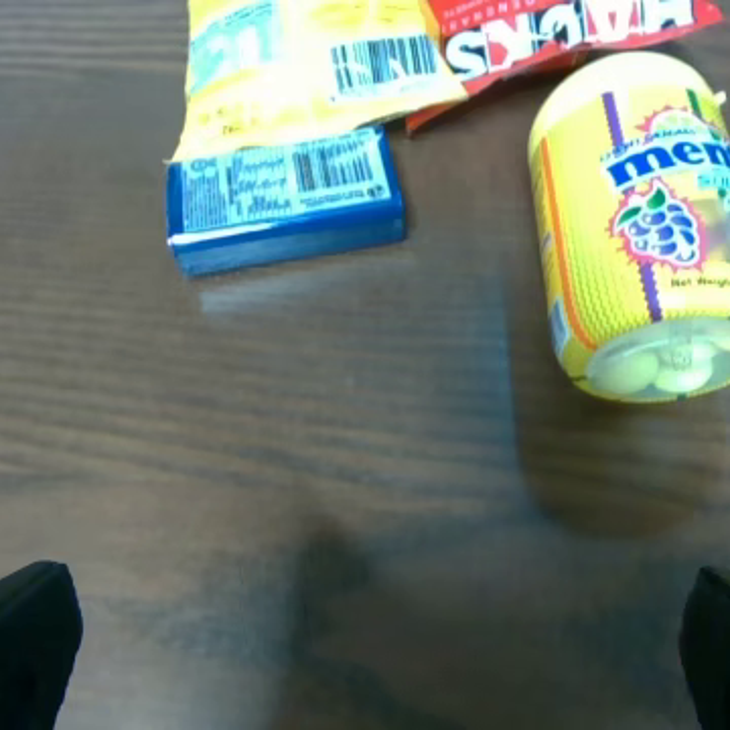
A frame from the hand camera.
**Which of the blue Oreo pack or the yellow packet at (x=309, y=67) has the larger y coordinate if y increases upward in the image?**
The yellow packet

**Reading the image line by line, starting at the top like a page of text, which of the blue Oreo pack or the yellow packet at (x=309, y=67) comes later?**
The blue Oreo pack

